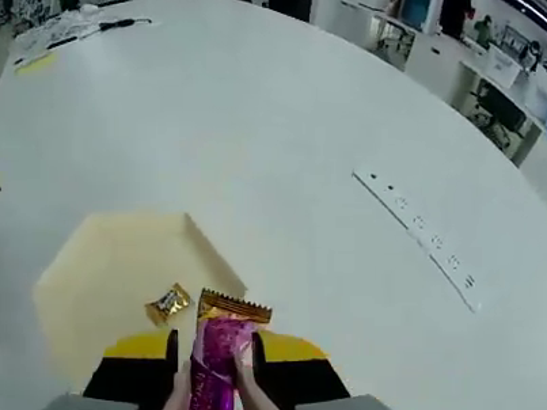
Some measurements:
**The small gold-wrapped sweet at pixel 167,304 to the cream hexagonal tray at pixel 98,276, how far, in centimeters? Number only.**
8.8

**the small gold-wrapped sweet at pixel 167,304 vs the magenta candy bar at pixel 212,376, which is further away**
small gold-wrapped sweet

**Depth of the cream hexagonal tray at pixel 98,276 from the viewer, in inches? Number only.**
10.3

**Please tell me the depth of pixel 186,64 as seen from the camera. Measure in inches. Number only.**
24.2

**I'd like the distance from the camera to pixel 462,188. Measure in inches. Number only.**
19.4

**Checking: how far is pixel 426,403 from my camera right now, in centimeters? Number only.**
23.8

